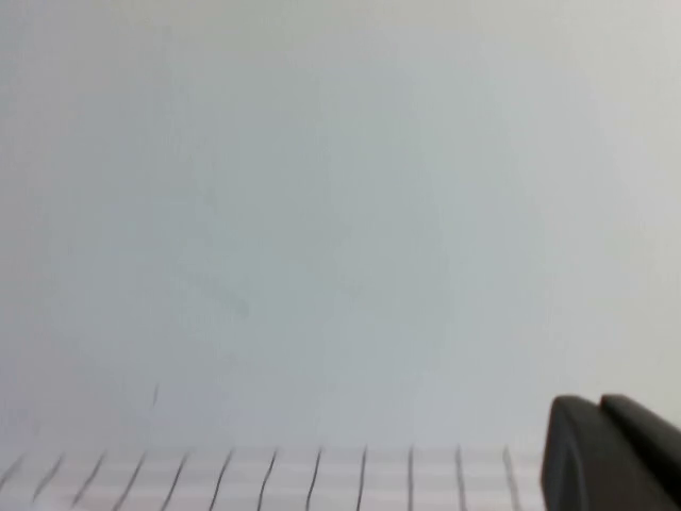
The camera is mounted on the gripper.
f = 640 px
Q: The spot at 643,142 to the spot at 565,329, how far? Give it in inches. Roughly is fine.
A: 7 in
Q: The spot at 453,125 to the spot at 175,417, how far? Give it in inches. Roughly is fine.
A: 16 in
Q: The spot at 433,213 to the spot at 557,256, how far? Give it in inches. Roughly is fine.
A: 5 in
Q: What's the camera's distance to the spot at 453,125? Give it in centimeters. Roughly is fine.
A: 55 cm
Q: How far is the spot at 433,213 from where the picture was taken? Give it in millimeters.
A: 570 mm
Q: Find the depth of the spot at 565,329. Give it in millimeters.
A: 597 mm
